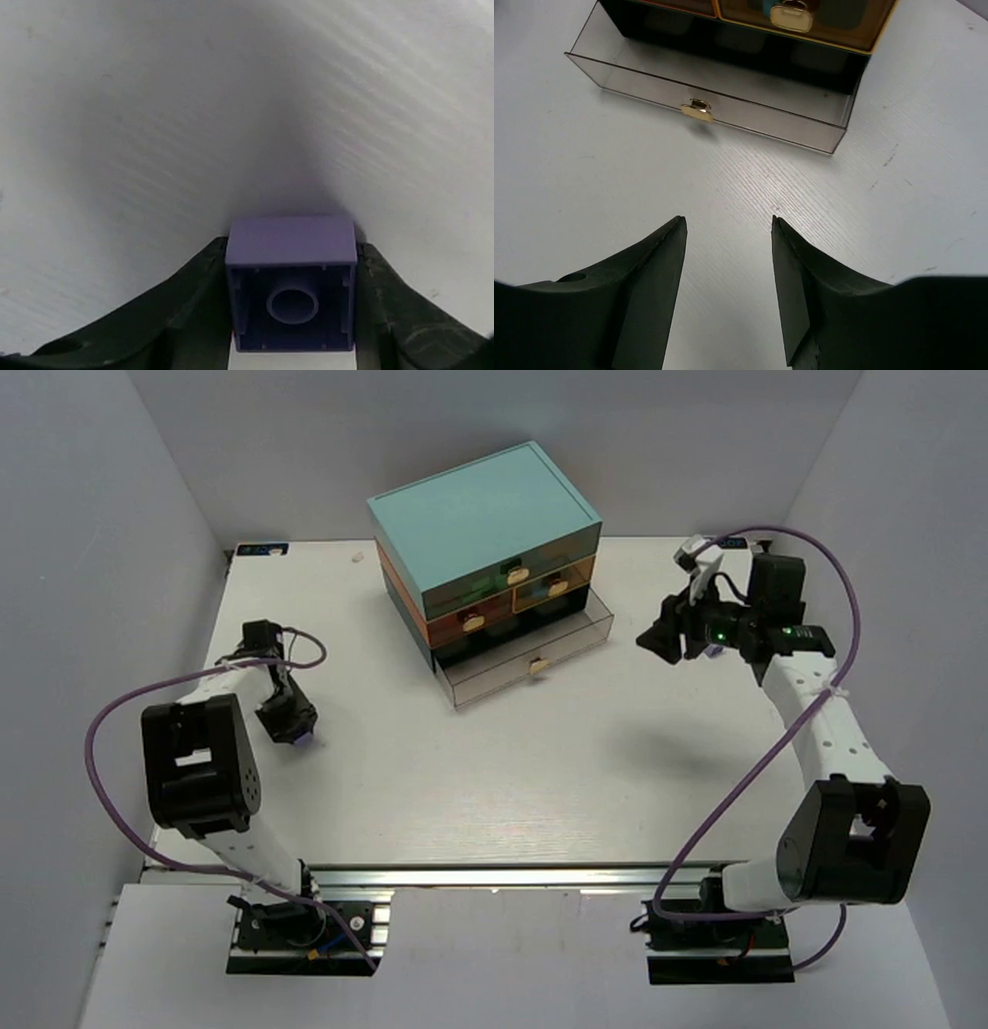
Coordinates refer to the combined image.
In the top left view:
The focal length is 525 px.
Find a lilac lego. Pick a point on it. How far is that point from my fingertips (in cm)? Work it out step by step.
Where the fingertips would meet: pixel (294, 253), depth ≈ 14.9 cm
Lilac lego: pixel (292, 302), depth ≈ 13.4 cm
Ahead = object depth - fingertip depth = 13.4 - 14.9 = -1.5 cm
Right of the fingertips ≈ 0.0 cm
Down from the fingertips ≈ 1.1 cm
Distance = sqrt(ahead^2 + right^2 + down^2) = sqrt((-1.5)^2 + 0.0^2 + 1.1^2) = 1.9 cm
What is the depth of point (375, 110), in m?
0.13
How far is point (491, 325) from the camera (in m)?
0.17
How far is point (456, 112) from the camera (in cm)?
13.0
